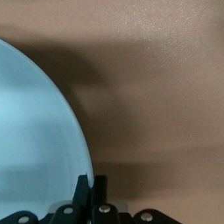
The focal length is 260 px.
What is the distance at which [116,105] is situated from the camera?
0.547 feet

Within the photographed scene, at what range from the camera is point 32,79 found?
15.8cm

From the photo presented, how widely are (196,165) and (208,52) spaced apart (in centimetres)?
7.7

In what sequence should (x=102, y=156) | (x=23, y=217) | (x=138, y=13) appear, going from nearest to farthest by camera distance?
1. (x=23, y=217)
2. (x=138, y=13)
3. (x=102, y=156)

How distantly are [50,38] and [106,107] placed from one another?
0.057 metres

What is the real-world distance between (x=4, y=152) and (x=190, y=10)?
0.154 metres

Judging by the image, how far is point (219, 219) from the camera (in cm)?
18.8

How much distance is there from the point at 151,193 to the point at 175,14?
0.122 metres

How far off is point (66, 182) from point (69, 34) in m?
0.098

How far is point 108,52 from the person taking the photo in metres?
0.158

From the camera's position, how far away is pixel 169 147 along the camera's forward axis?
0.571 ft

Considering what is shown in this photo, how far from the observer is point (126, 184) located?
0.594 feet

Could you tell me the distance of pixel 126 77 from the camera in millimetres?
162

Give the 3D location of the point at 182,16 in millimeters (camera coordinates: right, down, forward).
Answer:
(44, -59, 153)

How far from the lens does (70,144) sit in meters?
0.170

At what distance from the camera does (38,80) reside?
157mm

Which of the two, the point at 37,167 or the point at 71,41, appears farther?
the point at 37,167

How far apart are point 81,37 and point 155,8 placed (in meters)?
0.049

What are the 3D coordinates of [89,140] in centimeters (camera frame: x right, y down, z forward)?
(-1.5, 1.9, 17.3)

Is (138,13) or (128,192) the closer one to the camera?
(138,13)

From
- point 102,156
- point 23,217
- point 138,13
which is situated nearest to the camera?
point 23,217

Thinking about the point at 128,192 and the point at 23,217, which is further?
the point at 128,192

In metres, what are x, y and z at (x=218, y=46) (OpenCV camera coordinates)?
(0.067, -0.041, 0.157)
